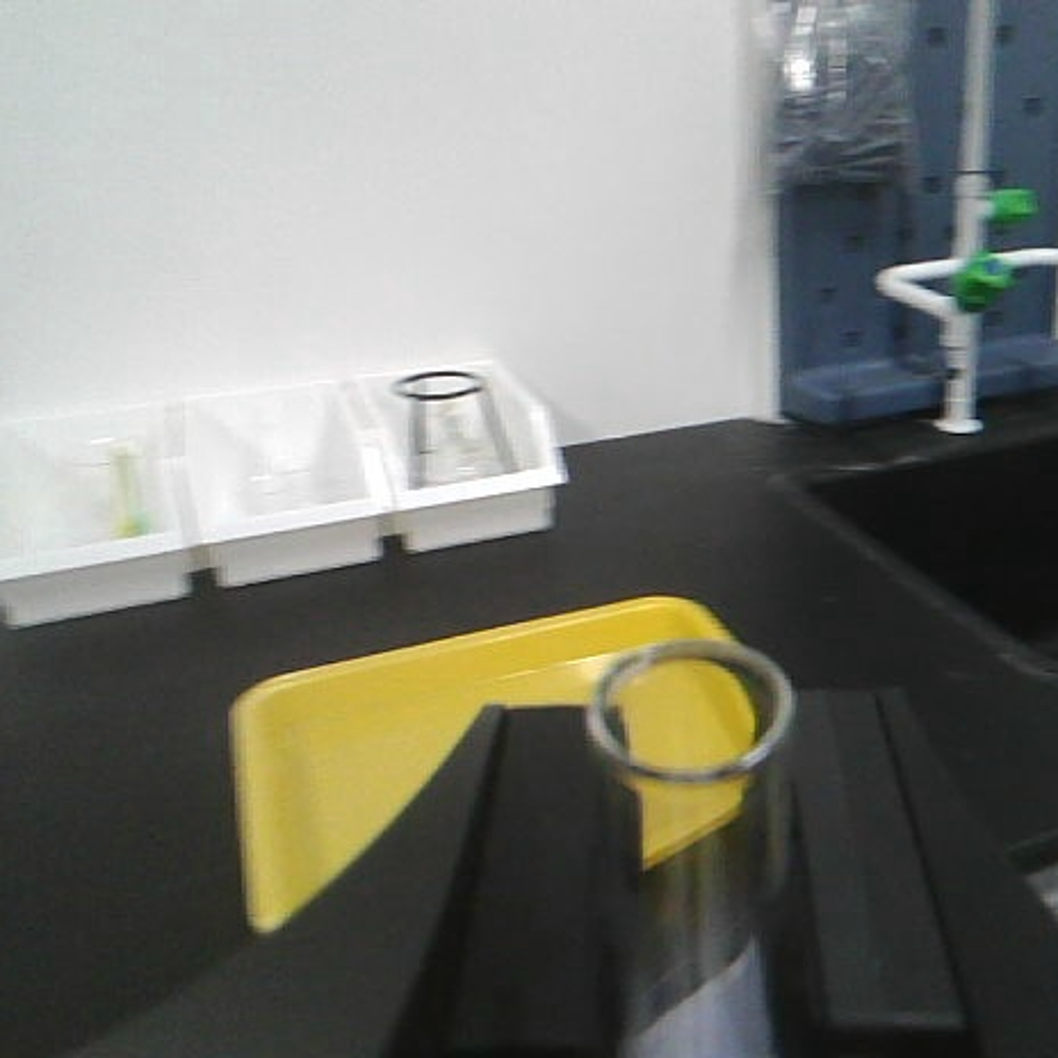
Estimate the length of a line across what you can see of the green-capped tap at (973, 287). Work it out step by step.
Physical size: about 5.1 cm
Opposite edges: (958, 303), (1000, 261)
Size in the image = sqrt((1000 - 958)^2 + (303 - 261)^2) = 59 px
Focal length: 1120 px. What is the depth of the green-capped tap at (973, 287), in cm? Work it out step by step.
Distance = focal length * physical size / size in the image = 1120 * 5.1 / 59 = 96.8 cm
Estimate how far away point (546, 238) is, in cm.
117.1
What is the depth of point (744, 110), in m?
1.208
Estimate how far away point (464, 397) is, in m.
1.050
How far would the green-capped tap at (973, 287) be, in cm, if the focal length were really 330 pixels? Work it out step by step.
Distance = focal length * physical size / size in the image = 330 * 5.1 / 59 = 28.5 cm
